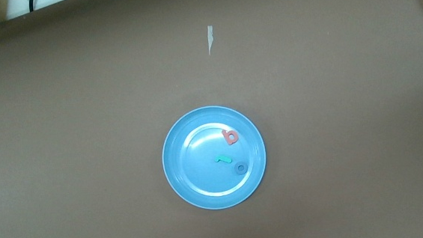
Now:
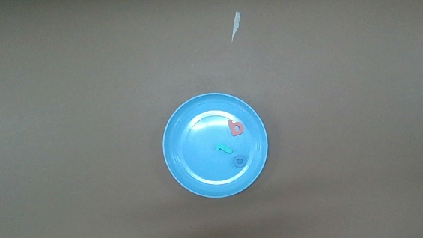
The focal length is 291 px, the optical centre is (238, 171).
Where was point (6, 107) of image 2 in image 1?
[11, 162]
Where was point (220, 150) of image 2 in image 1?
[220, 161]
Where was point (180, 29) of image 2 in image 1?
[158, 54]
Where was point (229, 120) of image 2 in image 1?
[222, 130]
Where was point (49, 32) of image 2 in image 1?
[38, 84]
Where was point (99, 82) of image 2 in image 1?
[92, 120]
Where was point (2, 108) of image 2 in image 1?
[8, 163]
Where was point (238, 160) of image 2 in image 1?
[239, 167]
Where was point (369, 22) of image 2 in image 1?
[339, 7]
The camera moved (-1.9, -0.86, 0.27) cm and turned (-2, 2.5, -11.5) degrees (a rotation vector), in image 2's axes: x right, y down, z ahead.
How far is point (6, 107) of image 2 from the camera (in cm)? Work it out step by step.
Same point in image 1: (11, 162)
Lens distortion: small
Corrected for the turn = (11, 162) rotated by (2, -2.5, 11.5) degrees = (-3, 103)
Shift in x = -3 − 6 = -9 px, too small to triangulate
Estimated depth ≈ 54.8 cm
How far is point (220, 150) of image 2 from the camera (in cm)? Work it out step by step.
Same point in image 1: (220, 161)
Lens distortion: small
Corrected for the turn = (220, 161) rotated by (2, -2.5, 11.5) degrees = (211, 146)
Shift in x = 211 − 220 = -9 px, too small to triangulate
Estimated depth ≈ 56.7 cm
